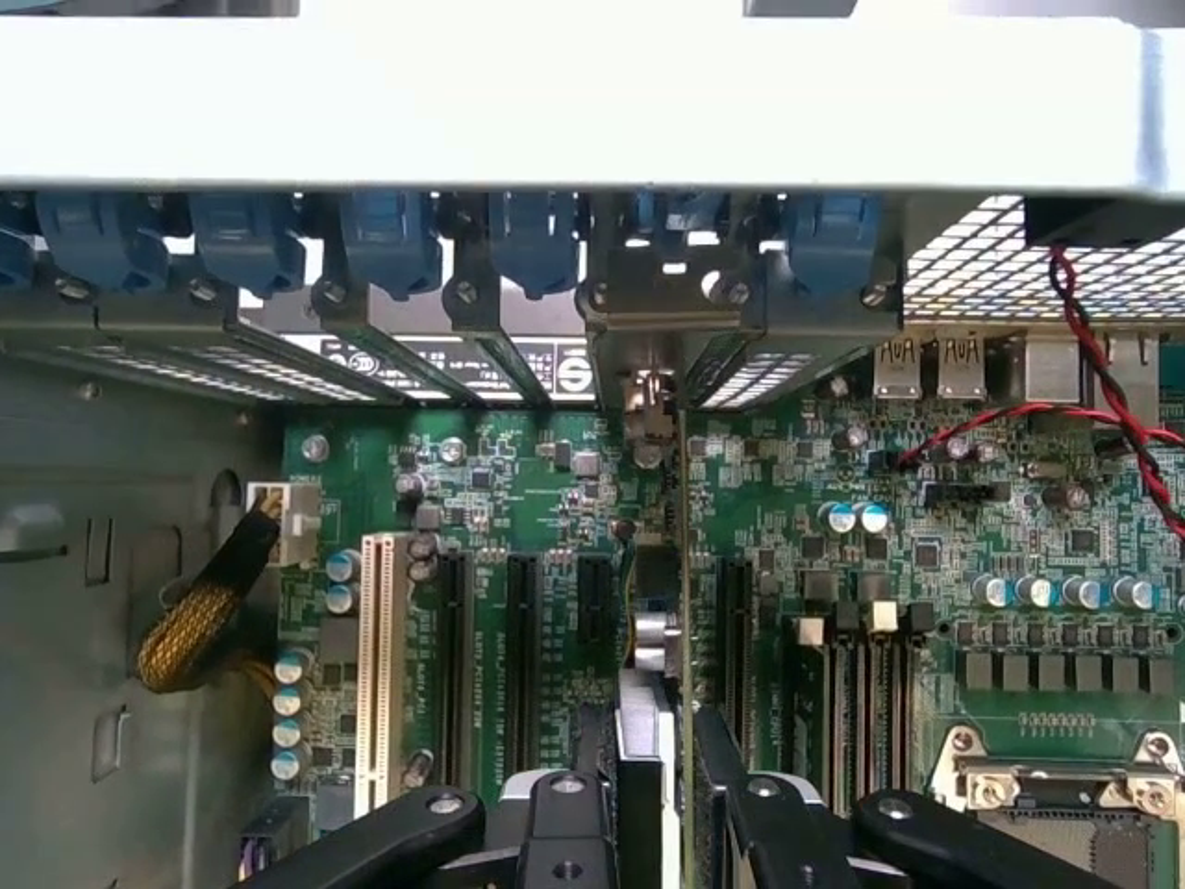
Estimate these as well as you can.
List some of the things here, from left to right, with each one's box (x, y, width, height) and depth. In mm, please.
- blue plastic clip: [35, 193, 133, 100], 98 mm
- blue plastic clip: [189, 193, 117, 105], 99 mm
- silver capacitor: [270, 741, 41, 41], 207 mm
- green computer motherboard: [280, 396, 905, 491], 197 mm
- blue plastic clip: [339, 191, 104, 111], 97 mm
- white expansion slot: [354, 533, 55, 286], 205 mm
- black expansion slot: [433, 552, 41, 235], 212 mm
- blue plastic clip: [489, 191, 91, 109], 98 mm
- black memory slot: [504, 554, 37, 226], 213 mm
- black memory slot: [576, 554, 39, 91], 210 mm
- blue plastic clip: [635, 191, 91, 70], 106 mm
- black expansion slot: [715, 557, 39, 202], 210 mm
- blue plastic clip: [783, 194, 98, 102], 96 mm
- silver capacitor: [817, 502, 40, 33], 209 mm
- silver capacitor: [972, 574, 35, 33], 205 mm
- silver capacitor: [1017, 574, 37, 35], 205 mm
- silver capacitor: [1061, 576, 41, 35], 205 mm
- silver capacitor: [1113, 576, 42, 35], 206 mm

